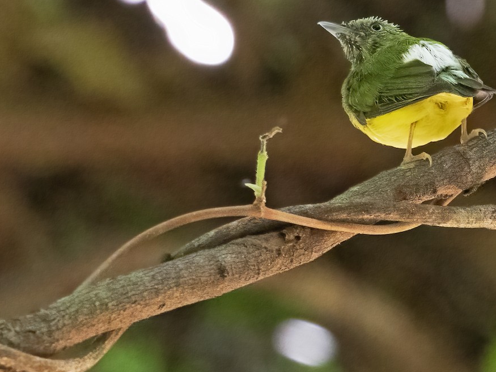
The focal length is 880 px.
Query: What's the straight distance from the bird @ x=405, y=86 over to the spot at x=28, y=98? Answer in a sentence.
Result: Going straight from the bird @ x=405, y=86 to the spot at x=28, y=98 covers 18.0 centimetres.
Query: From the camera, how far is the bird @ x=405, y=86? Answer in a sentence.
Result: Measured from the camera, the bird @ x=405, y=86 is 37.2 centimetres away.
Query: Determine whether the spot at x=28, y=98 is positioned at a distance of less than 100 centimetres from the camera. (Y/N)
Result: Y
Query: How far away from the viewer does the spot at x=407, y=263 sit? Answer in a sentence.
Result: Along the camera's viewing axis, the spot at x=407, y=263 is 47.0 centimetres out.
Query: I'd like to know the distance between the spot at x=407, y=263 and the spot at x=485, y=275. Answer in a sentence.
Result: The real-world distance between the spot at x=407, y=263 and the spot at x=485, y=275 is approximately 4.2 centimetres.
